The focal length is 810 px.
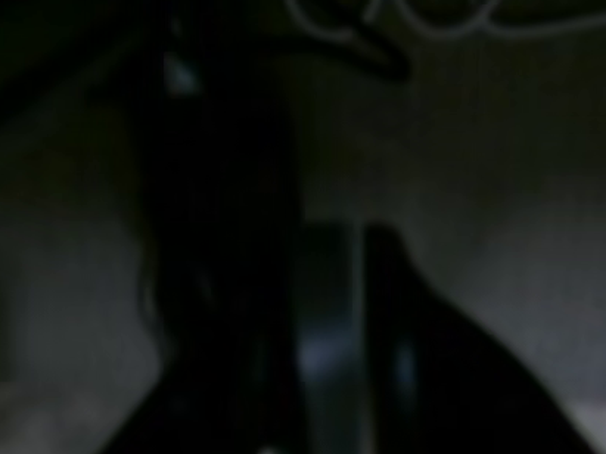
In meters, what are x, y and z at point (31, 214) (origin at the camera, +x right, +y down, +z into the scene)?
(-0.235, -0.008, 0.732)

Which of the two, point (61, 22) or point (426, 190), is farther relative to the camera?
point (426, 190)

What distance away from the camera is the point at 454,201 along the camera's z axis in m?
0.68

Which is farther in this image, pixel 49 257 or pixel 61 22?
pixel 49 257

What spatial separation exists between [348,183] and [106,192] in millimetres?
209

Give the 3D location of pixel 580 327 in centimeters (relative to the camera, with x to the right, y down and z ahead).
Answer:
(25.2, 9.1, 71.3)

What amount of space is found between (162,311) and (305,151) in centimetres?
18.9

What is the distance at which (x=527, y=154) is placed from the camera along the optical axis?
2.163ft

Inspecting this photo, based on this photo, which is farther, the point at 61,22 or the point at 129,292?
the point at 129,292

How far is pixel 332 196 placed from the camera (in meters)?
0.69

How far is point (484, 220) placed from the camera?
683mm

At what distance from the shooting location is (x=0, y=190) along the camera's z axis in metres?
0.73

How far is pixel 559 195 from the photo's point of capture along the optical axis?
670 mm

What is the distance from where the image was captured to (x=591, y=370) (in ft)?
2.39

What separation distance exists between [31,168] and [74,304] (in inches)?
5.10

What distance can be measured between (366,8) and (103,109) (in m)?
0.23

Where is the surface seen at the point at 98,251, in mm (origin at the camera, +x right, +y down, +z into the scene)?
(-181, 24, 740)

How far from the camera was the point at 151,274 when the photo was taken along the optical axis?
0.74 metres

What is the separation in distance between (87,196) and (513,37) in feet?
1.23

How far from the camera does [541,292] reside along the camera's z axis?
703mm

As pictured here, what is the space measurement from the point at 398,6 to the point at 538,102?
0.13 m
